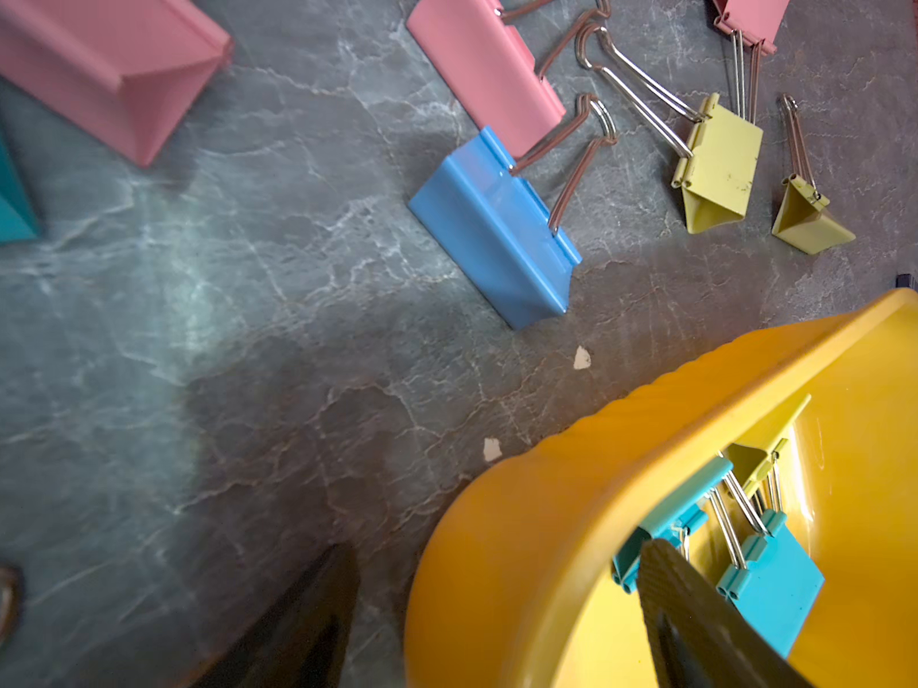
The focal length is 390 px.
> Turn the image a quarter turn anticlockwise: which of the pink clip located at (117,61) or the blue clip located at (485,213) is then nearer the left-hand edge?
the pink clip
> If the pink clip located at (117,61) tows the blue clip located at (485,213) behind it, which way is the pair heading in the image, right or left?
left
> If you cut the photo vertically between the blue clip located at (485,213) and the yellow binder clip located at (714,175), would the yellow binder clip located at (714,175) be on the left-hand piece?
no
> Suppose the image is rotated so its left edge becomes the top edge. Would the yellow binder clip located at (714,175) be above or below the pink clip located at (117,61)?
below
